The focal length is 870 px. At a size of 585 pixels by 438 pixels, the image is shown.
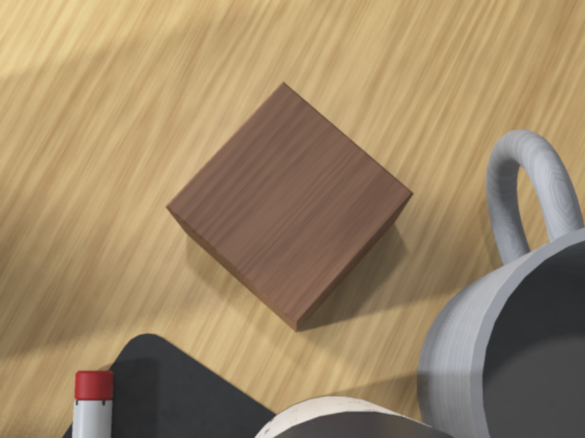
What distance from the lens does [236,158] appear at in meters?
0.263

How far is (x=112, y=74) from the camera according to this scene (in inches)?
12.76

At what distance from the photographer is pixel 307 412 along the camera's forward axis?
207mm

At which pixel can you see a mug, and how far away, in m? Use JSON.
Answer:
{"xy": [526, 325], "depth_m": 0.303}

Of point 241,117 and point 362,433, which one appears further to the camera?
point 241,117

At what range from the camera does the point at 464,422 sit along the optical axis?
8.73 inches

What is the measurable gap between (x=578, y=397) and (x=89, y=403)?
6.56 inches

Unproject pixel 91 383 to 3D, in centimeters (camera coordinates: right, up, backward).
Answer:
(-6.7, -5.5, -29.1)

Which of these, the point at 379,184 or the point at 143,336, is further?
the point at 143,336

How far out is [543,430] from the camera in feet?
0.975

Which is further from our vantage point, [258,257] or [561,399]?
[561,399]

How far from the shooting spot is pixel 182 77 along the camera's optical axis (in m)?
0.324

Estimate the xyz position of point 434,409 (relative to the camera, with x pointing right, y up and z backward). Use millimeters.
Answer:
(44, -59, -268)

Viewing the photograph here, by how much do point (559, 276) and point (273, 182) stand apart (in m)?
0.113

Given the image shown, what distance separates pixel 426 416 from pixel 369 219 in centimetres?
7.4

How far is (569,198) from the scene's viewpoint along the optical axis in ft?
0.758

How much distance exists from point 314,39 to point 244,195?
0.091m

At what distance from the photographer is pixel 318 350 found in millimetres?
306
